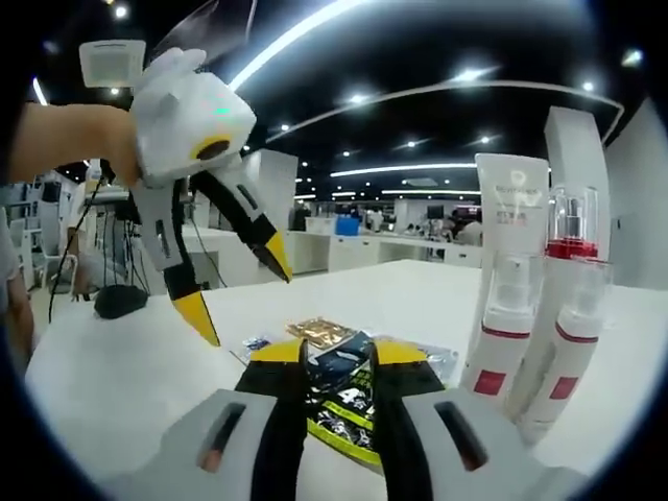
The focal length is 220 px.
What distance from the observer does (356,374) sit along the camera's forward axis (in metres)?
0.170

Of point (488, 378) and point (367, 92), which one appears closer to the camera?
point (488, 378)

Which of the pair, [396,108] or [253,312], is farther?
[396,108]

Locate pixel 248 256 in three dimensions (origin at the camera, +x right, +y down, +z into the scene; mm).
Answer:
(-807, 95, 1885)

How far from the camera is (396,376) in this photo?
78mm

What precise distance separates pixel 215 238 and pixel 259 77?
7.453ft

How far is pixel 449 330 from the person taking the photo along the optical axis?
11.38 inches

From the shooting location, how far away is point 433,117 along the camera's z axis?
2.785 metres

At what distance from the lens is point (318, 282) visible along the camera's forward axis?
52.4cm

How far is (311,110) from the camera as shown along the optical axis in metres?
3.034

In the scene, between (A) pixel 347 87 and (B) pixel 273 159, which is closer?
(A) pixel 347 87

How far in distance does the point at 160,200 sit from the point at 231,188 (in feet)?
0.192

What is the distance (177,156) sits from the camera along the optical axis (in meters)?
0.089

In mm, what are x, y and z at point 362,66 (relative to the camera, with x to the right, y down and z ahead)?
(285, -2093, 1939)

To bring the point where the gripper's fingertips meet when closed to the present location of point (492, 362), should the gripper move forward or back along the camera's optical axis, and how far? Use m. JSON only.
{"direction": "back", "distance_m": 0.049}

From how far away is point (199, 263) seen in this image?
1.708m

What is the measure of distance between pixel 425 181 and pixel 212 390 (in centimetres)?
504.0

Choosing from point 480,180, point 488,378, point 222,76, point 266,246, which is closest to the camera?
point 488,378

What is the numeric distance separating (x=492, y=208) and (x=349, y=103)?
332.4 centimetres

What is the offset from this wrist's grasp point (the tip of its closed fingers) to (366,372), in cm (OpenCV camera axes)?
(1.4, 5.7, 4.5)

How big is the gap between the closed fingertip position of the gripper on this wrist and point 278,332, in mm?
166

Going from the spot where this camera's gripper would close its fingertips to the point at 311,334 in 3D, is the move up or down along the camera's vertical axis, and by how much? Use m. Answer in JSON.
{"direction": "down", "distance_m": 0.052}

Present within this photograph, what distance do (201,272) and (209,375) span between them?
76.56 inches

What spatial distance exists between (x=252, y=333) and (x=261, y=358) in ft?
0.597

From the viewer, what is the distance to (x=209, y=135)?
91 millimetres

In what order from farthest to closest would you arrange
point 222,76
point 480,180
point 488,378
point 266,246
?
point 222,76 > point 266,246 > point 480,180 > point 488,378

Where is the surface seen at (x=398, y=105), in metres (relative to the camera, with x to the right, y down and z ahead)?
(0.891, -2.081, 2.730)
